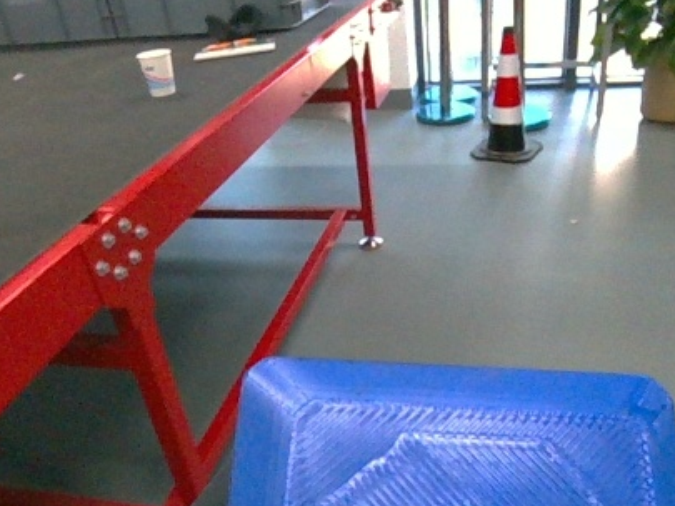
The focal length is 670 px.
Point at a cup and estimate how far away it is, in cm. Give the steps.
Position in the image: (157, 62)
Endpoints: (153, 51), (160, 95)
Size in the image = sqrt((160 - 153)^2 + (95 - 51)^2) = 45 px
Real size ≈ 9.1 cm
Distance = focal length * real size / size in the image = 670 * 9.1 / 45 = 135.5 cm
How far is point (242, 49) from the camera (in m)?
1.783
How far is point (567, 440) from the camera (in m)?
0.066
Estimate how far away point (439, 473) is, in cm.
6.5
